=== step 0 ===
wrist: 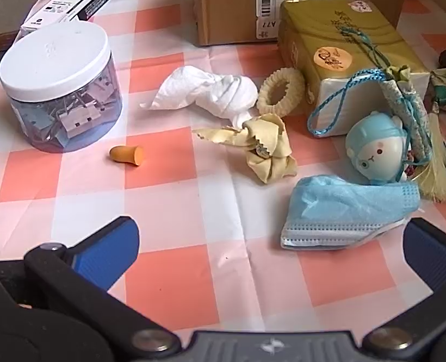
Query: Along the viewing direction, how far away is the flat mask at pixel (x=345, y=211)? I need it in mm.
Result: 241 mm
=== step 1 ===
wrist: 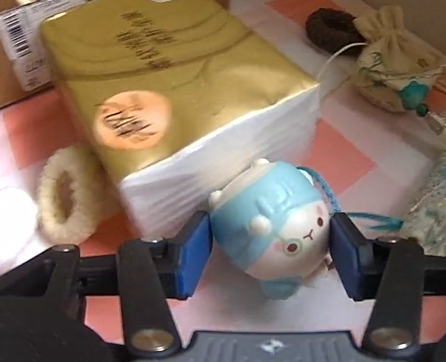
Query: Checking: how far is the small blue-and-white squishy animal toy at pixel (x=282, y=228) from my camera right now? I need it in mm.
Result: 142 mm
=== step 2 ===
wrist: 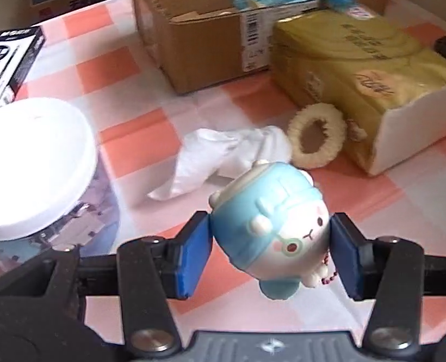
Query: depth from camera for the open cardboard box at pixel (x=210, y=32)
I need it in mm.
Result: 300 mm
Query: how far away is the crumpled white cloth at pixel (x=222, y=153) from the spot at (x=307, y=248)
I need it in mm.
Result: 122 mm
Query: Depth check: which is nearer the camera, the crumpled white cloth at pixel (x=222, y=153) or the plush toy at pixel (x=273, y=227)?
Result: the plush toy
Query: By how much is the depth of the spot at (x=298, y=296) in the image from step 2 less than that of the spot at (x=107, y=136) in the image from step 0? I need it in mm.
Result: 119 mm
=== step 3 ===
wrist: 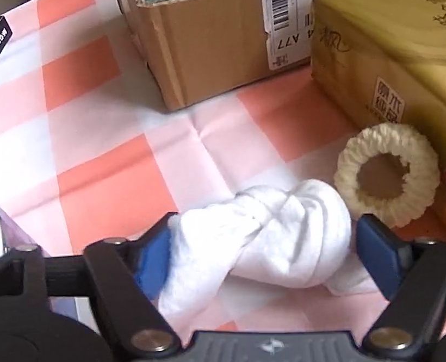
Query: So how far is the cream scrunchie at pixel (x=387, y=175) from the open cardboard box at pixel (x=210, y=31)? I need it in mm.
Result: 106 mm
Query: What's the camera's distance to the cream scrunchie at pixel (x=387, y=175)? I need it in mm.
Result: 158 mm
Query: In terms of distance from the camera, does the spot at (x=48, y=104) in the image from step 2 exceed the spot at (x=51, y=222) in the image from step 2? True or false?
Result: true
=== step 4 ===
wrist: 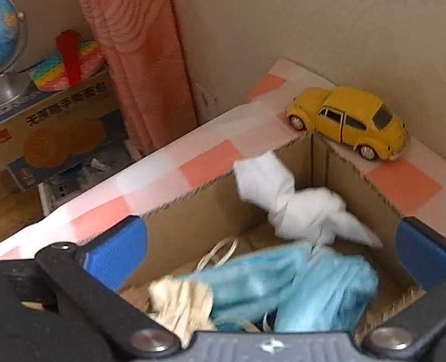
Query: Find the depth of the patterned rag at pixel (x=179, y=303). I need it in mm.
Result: 226 mm
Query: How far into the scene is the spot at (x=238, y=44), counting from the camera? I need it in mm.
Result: 574 mm
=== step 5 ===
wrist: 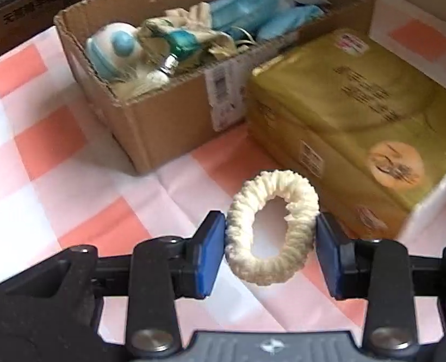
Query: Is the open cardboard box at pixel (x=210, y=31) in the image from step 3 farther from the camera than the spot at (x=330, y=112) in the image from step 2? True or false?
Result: false
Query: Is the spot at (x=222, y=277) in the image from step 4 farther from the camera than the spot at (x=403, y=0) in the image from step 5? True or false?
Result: false
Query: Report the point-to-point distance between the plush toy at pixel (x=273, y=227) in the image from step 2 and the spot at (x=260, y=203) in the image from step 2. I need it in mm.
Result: 10 mm
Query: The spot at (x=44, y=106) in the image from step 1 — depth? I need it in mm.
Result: 244 mm
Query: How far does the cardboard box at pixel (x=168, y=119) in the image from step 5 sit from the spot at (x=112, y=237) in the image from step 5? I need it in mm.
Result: 84 mm
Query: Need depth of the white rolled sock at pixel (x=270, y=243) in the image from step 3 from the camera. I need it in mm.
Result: 135 mm
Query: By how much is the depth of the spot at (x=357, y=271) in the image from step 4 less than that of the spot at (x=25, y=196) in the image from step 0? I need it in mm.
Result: 66 mm
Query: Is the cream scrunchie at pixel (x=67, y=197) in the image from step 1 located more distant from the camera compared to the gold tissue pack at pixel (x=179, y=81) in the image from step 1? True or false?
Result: true
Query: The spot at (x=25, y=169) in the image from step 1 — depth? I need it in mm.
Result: 215 mm
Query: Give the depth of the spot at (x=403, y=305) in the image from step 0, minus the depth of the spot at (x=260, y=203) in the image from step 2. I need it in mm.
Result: 82 mm
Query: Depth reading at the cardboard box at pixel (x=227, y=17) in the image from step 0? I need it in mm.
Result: 381 mm
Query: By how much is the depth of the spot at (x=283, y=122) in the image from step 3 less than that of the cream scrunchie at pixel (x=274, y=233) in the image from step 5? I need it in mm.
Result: 39 mm
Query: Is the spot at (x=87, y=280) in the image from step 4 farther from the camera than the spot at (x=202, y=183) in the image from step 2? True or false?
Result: false
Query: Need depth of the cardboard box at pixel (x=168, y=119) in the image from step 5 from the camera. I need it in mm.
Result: 250 mm
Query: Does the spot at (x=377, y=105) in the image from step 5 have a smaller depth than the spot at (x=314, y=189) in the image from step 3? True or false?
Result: false
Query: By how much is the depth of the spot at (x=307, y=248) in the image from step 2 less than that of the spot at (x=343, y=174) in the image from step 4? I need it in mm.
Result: 119 mm
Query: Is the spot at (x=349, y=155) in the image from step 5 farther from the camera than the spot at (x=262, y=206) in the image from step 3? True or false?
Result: true
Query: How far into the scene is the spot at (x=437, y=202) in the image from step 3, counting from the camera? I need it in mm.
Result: 153 mm
